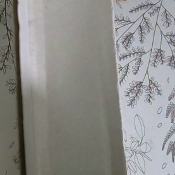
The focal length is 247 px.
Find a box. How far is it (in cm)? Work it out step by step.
Position in the image: (67, 120)
Endpoints: (23, 123), (120, 118)
Size in pixels = √((120 − 23)² + (123 − 118)²) = 97 px
Real size ≈ 2.6 cm
Distance from the camera = focal length × real size / size in pixels = 247 × 2.6 / 97 = 6.6 cm
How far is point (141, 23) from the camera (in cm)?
22.7
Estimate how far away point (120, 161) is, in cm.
6.6
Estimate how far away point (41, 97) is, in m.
0.065
